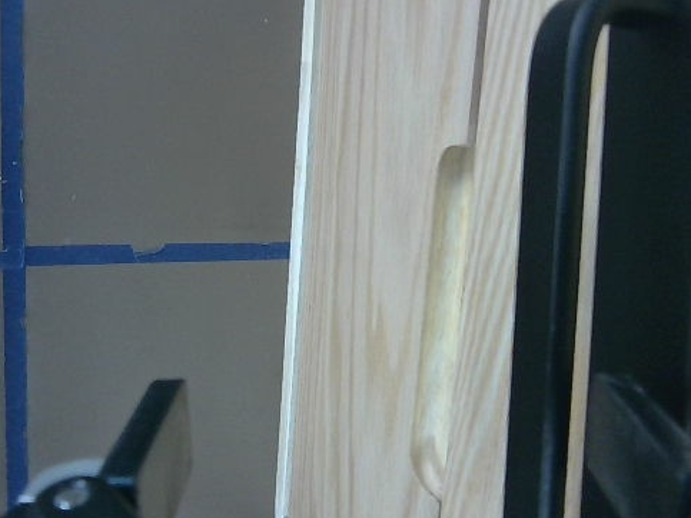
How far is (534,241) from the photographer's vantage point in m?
0.147

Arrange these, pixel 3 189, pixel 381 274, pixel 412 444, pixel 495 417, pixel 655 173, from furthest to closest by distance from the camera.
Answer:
pixel 3 189
pixel 381 274
pixel 412 444
pixel 495 417
pixel 655 173

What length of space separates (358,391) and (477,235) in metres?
0.113

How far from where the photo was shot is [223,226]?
0.359 m

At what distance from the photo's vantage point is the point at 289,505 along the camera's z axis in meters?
0.384

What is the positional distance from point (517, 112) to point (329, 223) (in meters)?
0.148

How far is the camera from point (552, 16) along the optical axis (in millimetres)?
140

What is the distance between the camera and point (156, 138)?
1.106 ft

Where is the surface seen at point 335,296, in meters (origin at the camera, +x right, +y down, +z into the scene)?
(-0.005, 0.018, 0.323)

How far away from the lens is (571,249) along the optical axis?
5.45 inches

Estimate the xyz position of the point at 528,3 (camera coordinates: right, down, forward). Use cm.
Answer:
(5.2, -7.3, 18.9)

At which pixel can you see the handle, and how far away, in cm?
(544, 296), 14.4 cm

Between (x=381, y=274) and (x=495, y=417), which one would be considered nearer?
(x=495, y=417)

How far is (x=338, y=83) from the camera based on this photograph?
1.041 feet

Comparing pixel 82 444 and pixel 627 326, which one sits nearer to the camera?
pixel 627 326

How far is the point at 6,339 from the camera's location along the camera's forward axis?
1.072 feet

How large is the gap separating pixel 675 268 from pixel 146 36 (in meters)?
0.272

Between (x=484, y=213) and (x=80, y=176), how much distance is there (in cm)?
21.1
